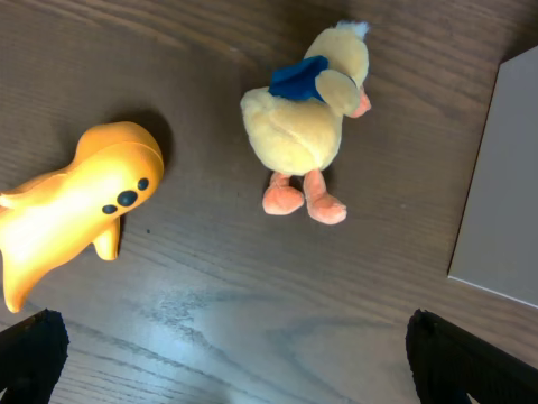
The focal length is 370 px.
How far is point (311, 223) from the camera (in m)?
0.304
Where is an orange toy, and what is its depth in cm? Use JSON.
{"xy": [56, 214], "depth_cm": 23.9}
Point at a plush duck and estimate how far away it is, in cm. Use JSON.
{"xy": [295, 110], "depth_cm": 24.3}
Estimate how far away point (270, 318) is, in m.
0.304
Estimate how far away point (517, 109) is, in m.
0.272
